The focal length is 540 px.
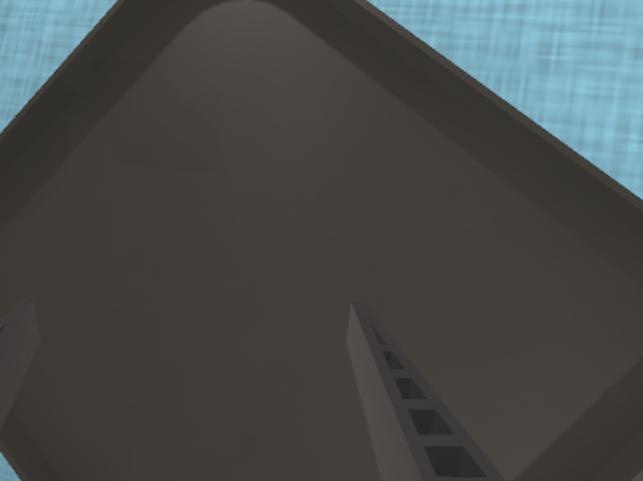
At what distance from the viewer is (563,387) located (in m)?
0.25

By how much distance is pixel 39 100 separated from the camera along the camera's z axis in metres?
0.27

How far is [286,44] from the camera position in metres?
0.28

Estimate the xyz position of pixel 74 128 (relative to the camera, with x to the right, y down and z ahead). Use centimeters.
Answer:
(-14.0, -6.4, 28.5)

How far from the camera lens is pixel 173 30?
287 mm

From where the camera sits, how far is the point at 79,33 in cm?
29.6

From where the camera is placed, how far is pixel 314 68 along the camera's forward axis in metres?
0.28

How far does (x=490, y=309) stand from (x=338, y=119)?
0.368 ft

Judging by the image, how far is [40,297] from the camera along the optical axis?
0.898 ft

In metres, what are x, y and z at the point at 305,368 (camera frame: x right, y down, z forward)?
(-0.009, 0.060, 0.257)

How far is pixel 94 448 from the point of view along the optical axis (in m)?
0.26

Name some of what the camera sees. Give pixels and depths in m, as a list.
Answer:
- tray (241,277): 0.265 m

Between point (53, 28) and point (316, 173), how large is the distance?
7.27 inches
